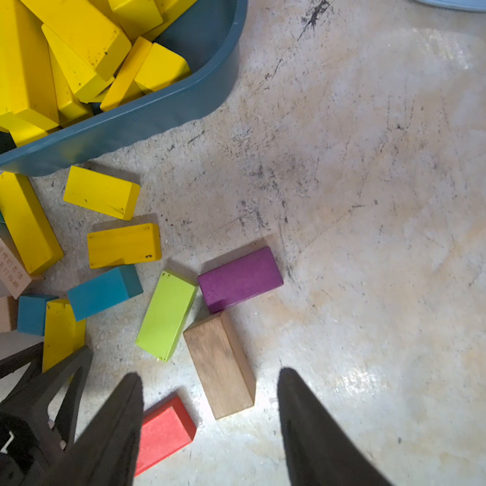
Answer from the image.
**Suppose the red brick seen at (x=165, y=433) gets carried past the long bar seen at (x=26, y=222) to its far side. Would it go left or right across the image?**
left

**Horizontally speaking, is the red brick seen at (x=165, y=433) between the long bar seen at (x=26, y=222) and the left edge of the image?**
no

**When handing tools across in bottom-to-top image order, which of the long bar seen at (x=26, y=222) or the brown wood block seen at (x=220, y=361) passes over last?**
the long bar

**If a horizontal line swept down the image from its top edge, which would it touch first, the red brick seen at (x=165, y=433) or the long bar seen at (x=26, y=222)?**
the long bar

